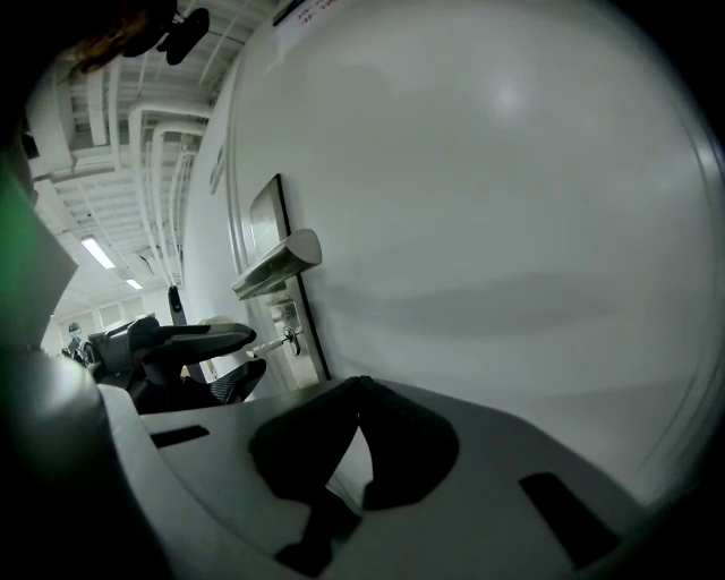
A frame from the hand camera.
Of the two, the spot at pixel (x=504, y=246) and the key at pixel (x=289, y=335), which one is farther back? The key at pixel (x=289, y=335)
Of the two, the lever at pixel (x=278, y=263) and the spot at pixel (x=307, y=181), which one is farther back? The spot at pixel (x=307, y=181)
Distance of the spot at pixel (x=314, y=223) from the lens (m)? 0.157 m
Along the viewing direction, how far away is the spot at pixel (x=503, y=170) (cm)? 7.1 cm
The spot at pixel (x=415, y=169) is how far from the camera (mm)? 99 mm
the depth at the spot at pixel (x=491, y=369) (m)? 0.097 m
